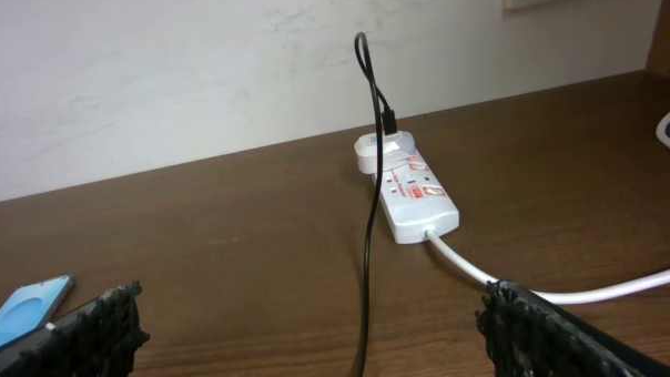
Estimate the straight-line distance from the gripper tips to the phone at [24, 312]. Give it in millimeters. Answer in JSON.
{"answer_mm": 418}
